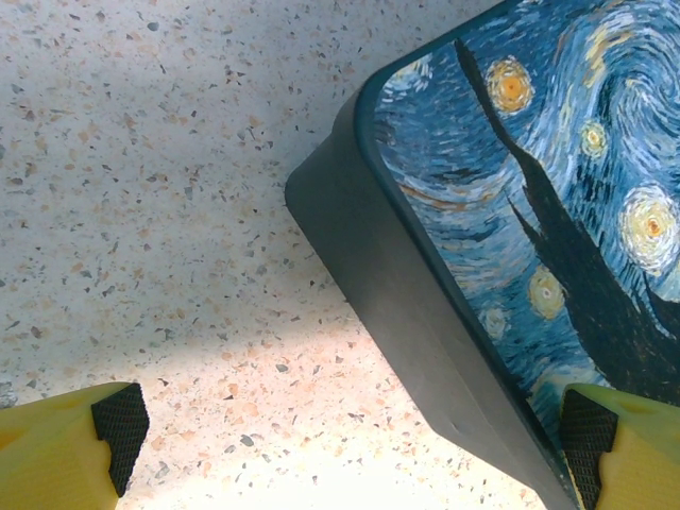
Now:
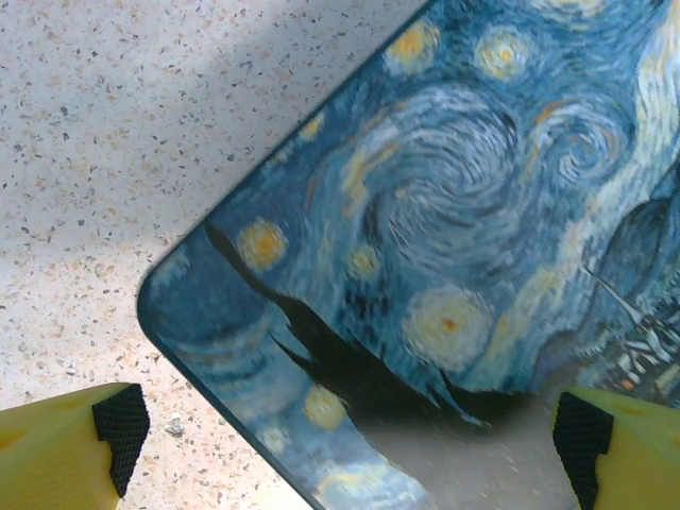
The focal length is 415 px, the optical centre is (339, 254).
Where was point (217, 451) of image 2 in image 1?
hidden
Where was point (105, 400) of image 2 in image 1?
on the gripper
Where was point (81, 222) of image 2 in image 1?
out of view
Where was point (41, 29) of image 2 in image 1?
out of view
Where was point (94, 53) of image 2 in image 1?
out of view
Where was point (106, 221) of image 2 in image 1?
out of view
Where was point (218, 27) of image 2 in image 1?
out of view
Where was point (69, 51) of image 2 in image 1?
out of view
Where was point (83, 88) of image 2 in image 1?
out of view
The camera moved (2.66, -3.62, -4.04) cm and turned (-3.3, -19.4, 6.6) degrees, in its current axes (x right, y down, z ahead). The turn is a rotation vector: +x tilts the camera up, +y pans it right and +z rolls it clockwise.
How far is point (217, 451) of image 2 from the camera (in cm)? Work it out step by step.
Same point in image 1: hidden, so can't triangulate
Estimated depth ≈ 18.5 cm
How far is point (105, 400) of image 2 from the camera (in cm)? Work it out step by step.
Same point in image 1: it moves with the camera, so can't triangulate
Estimated depth ≈ 8.0 cm
